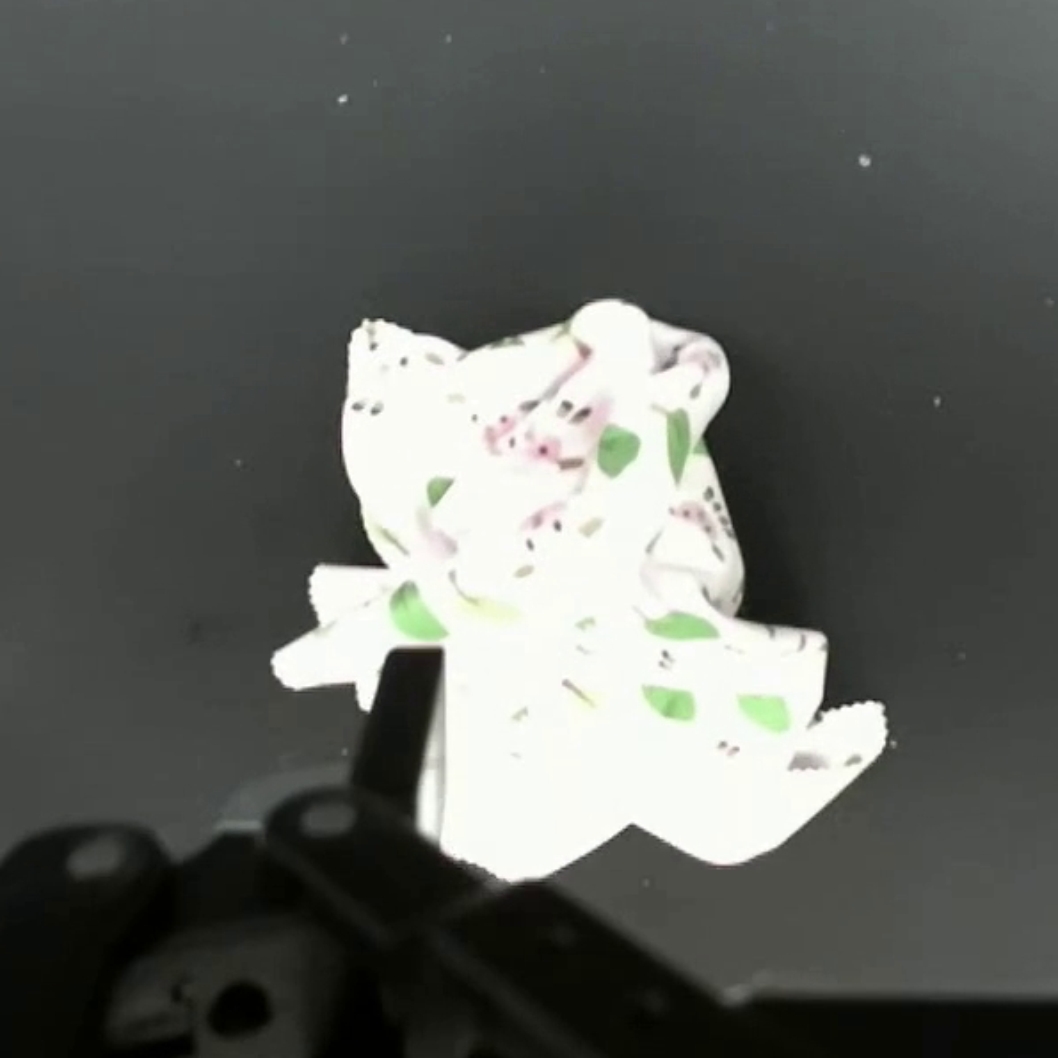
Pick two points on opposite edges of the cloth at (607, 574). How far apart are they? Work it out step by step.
True size ≈ 12.0 cm
Edges: (546, 776), (682, 330)
Size in pixels = √((682 - 546)² + (776 - 330)²) = 466 px
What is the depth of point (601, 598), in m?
0.304
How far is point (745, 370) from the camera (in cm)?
31.9
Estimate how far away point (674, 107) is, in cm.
29.7
